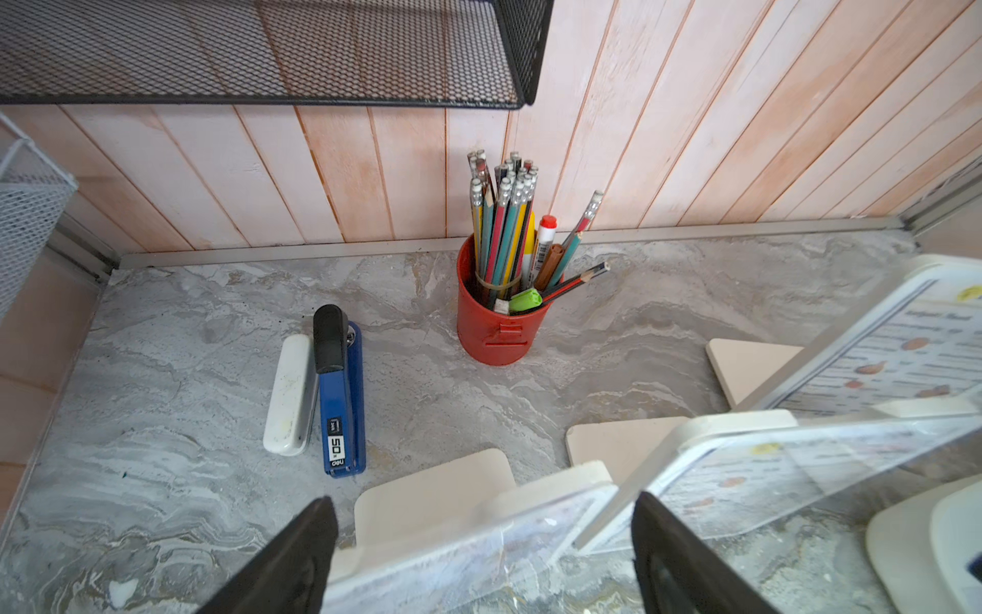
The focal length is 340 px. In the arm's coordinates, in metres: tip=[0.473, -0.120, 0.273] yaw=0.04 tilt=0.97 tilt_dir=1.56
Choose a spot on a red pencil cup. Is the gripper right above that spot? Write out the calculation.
Red pencil cup: at (496, 337)
Where the gripper would land: (473, 511)
Gap right in the image ≈ 0.026 m
Gap up in the image ≈ 0.130 m
Image right, in the arm's axes = (cos(yaw), sin(yaw)) = (cos(0.04), sin(0.04)) = (0.999, 0.040)
Image up, in the arm's axes = (-sin(yaw), cos(yaw)) = (-0.040, 0.999)
Move = gap right × image right + gap up × image up = 0.026 × (0.999, 0.040) + 0.130 × (-0.040, 0.999) = (0.021, 0.131) m
New position = tip + move = (0.473, -0.120) + (0.021, 0.131) = (0.494, 0.011) m
Distance to move = √(0.021² + 0.131²) = 0.133 m
Lined up (within 0.02 m)? 0.133 ≥ 0.02, so no
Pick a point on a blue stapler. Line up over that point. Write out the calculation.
Blue stapler: at (335, 333)
Where the gripper would land: (473, 511)
Gap right in the image ≈ -0.123 m
Gap up in the image ≈ 0.138 m
Image right, in the arm's axes = (cos(yaw), sin(yaw)) = (cos(0.04), sin(0.04)) = (0.999, 0.040)
Image up, in the arm's axes = (-sin(yaw), cos(yaw)) = (-0.040, 0.999)
Move = gap right × image right + gap up × image up = -0.123 × (0.999, 0.040) + 0.138 × (-0.040, 0.999) = (-0.128, 0.133) m
New position = tip + move = (0.473, -0.120) + (-0.128, 0.133) = (0.345, 0.013) m
Distance to move = √((-0.128)² + 0.133²) = 0.185 m
Lined up before the move (within 0.02 m)? 0.185 ≥ 0.02, so no
